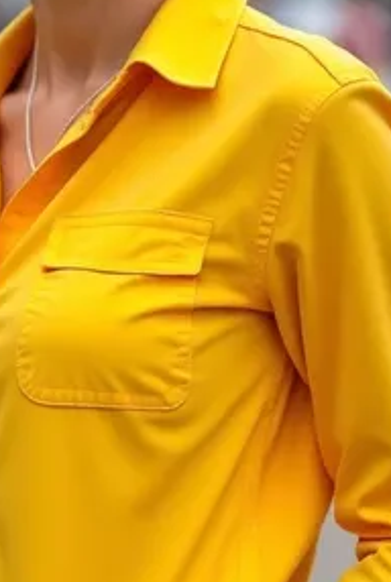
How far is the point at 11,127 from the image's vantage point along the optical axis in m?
2.50

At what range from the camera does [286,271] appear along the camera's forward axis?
2.10 metres

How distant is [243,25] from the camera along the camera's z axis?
88.0 inches

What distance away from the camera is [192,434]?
2.10 m

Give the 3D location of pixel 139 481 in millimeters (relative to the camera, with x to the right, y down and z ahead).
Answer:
(-53, 180, 2099)

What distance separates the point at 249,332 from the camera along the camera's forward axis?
6.99 feet

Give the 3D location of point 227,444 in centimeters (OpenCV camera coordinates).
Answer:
(3, 15, 212)

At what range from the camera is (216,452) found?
2.12m

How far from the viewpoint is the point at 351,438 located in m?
2.13

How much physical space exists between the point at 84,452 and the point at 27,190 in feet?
0.99

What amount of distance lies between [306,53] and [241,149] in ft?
0.39

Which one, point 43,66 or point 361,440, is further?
point 43,66

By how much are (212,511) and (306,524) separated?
0.12m

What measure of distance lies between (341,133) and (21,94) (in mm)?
600

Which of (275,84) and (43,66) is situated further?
(43,66)

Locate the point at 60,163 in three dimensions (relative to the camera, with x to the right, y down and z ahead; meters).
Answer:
(-0.14, -0.13, 2.24)

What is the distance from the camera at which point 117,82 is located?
2195mm

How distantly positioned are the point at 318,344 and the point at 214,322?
0.33 ft

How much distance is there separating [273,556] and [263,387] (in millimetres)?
166

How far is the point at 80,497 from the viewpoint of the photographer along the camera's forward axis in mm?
2109
